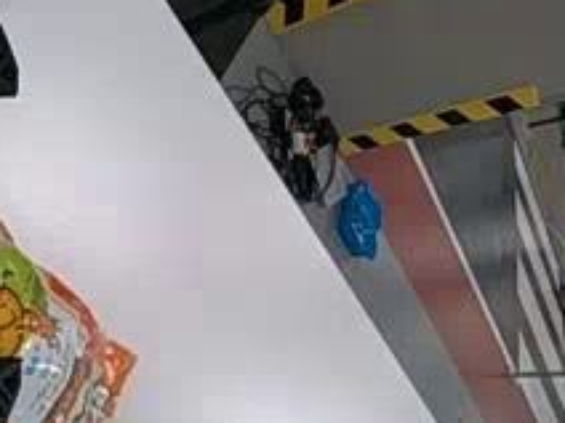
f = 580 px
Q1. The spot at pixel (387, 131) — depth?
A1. 2.45 m.

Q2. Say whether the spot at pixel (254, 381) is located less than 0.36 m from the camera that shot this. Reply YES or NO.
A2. NO.

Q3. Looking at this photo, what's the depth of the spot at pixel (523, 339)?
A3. 5.39 m.

